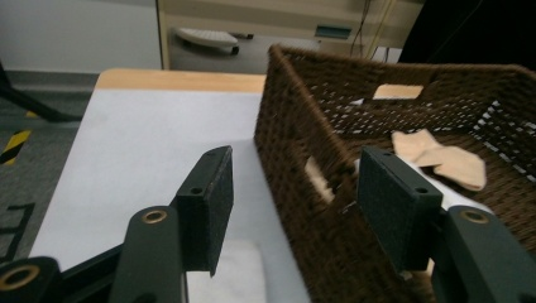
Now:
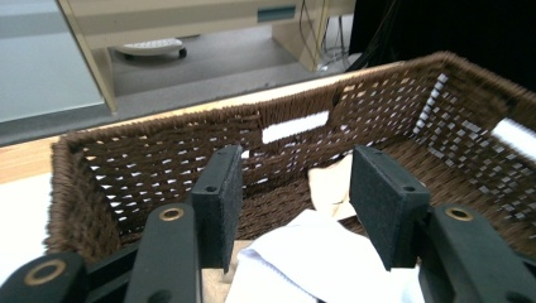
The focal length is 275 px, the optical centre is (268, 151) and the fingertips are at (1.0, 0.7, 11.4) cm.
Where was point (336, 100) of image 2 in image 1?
[432, 79]
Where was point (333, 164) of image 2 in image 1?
[410, 134]
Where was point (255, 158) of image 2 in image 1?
[366, 107]
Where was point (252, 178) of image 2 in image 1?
[355, 124]
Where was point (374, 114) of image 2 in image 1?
[452, 101]
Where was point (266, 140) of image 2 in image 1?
[376, 96]
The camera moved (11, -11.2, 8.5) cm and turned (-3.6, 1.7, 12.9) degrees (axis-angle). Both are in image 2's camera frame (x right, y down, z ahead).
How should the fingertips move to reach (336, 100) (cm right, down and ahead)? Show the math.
In image 1: (432, 79)
Lens distortion: small
With the camera's turn undone = (432, 79) rotated by (3.6, -1.7, -12.9) degrees = (403, 27)
Parallax in y = 27 - 100 = -73 px
Pixels from centre = 27 - 151 = -124 px
Depth = (focal length * move down - pixels from centre * move ahead) / parallax = (275 * (-11.2) - (-124) * 8.5) / (-73) = (-3080 - (-1054)) / (-73) = -2026 / (-73) = 27.8 cm
Right of the camera = (x - centre x) * depth / focal length = (336 - 268) * 27.8 / 275 = 6.9 cm
Down from the camera = (y - centre y) * depth / focal length = (100 - 151) * 27.8 / 275 = -5.2 cm
From the fingertips = (right, down, depth) - fingertips = (6.9, -5.2, 27.8) - (1.0, 0.7, 11.4) = (5.9, -5.9, 16.4) cm
Between the fingers? no
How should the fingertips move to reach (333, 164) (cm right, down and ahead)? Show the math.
In image 1: (410, 134)
Lens distortion: small
With the camera's turn undone = (410, 134) rotated by (3.6, -1.7, -12.9) degrees = (392, 87)
Parallax in y = 87 - 164 = -77 px
Pixels from centre = 87 - 151 = -64 px
Depth = (focal length * move down - pixels from centre * move ahead) / parallax = (275 * (-11.2) - (-64) * 8.5) / (-77) = (-3080 - (-544)) / (-77) = -2536 / (-77) = 32.9 cm
Right of the camera = (x - centre x) * depth / focal length = (333 - 268) * 32.9 / 275 = 7.8 cm
Down from the camera = (y - centre y) * depth / focal length = (164 - 151) * 32.9 / 275 = 1.6 cm
From the fingertips = (right, down, depth) - fingertips = (7.8, 1.6, 32.9) - (1.0, 0.7, 11.4) = (6.8, 0.9, 21.5) cm
Between the fingers? no
